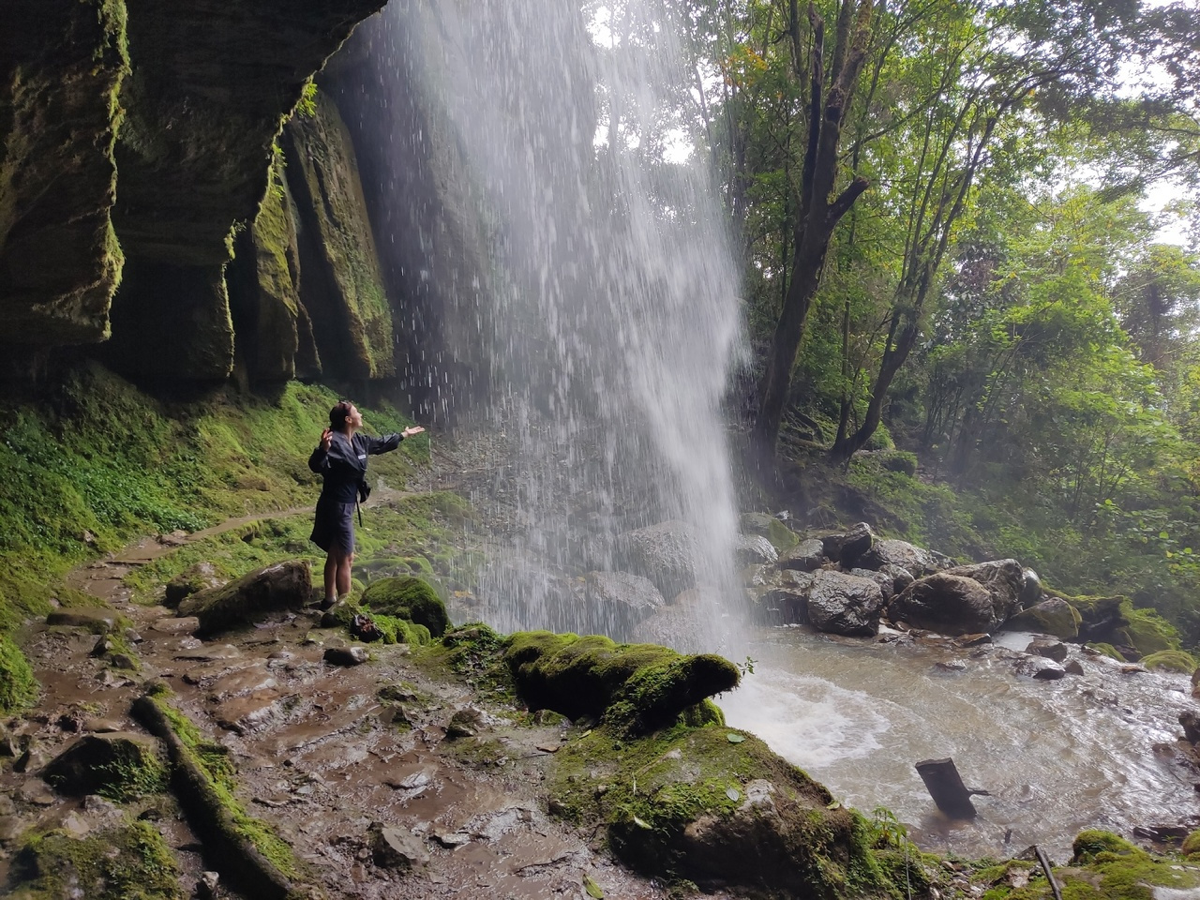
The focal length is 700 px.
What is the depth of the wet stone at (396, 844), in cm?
279.1
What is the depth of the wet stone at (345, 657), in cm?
489.5
